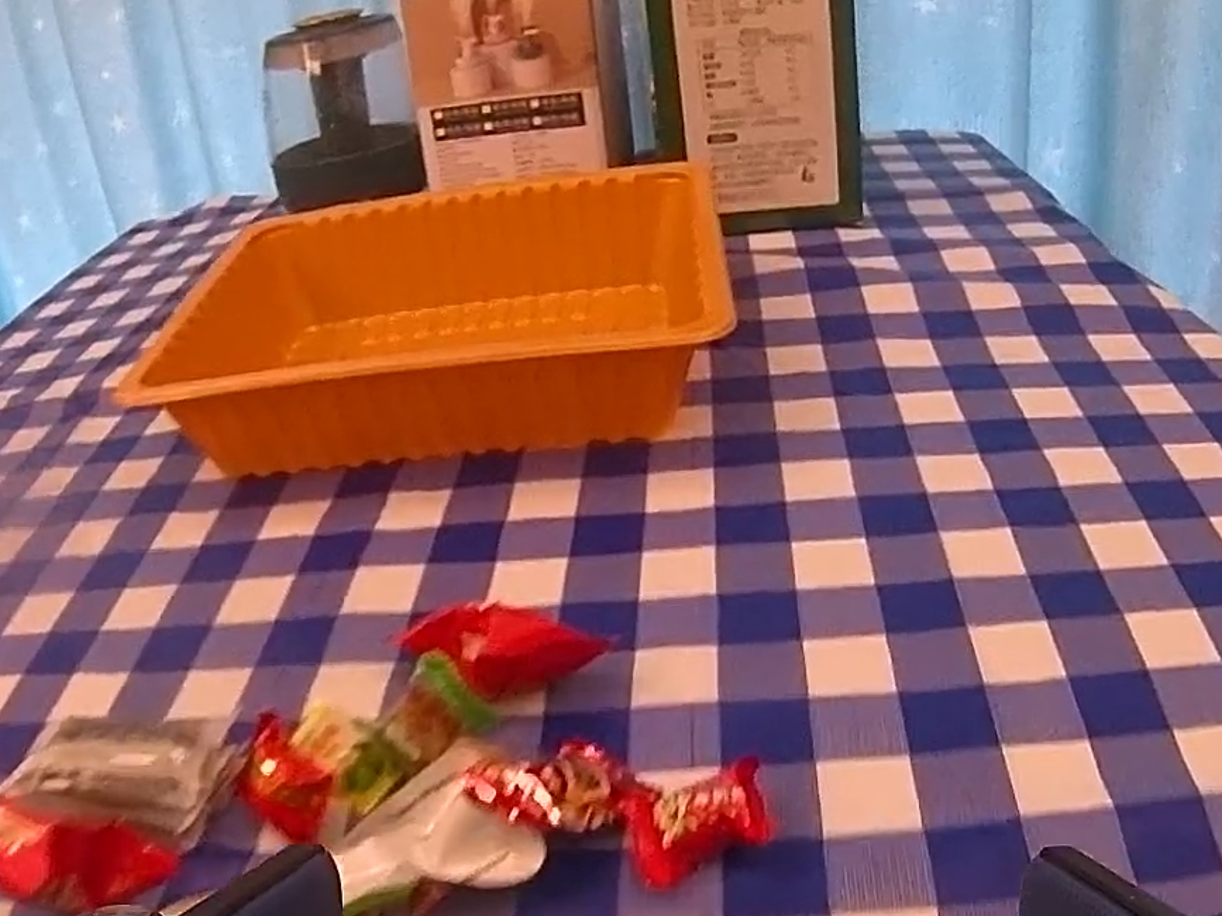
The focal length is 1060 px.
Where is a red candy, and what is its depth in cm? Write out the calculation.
Pixel: (506, 647)
Edge pixels: (480, 697), (519, 608)
Span in pixels = sqrt((519 - 480)^2 + (697 - 608)^2) = 97 px
Physical span: about 3.0 cm
Distance = focal length * physical span / span in pixels = 1060 * 3.0 / 97 = 32.8 cm
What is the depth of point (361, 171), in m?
0.727
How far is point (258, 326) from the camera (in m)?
0.540
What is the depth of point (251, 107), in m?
1.033
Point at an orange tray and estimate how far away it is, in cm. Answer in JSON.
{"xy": [608, 278], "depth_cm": 57.7}
